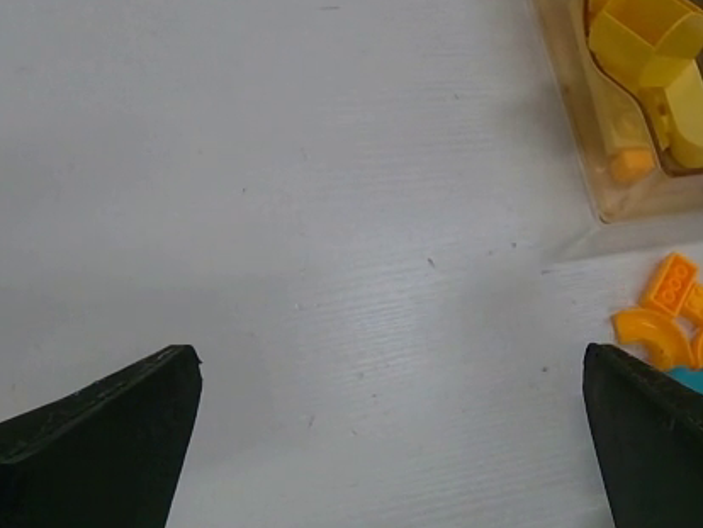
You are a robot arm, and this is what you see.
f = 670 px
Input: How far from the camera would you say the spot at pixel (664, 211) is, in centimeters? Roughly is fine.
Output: about 33 centimeters
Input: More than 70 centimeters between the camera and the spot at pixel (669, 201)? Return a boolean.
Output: false
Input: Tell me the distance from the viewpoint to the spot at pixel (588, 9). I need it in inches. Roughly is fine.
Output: about 12 inches
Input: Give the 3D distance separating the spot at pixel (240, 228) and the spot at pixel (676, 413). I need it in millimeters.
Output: about 238 millimeters
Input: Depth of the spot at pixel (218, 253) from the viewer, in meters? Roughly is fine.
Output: about 0.30 meters
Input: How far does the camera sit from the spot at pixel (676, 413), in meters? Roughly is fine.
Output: about 0.09 meters
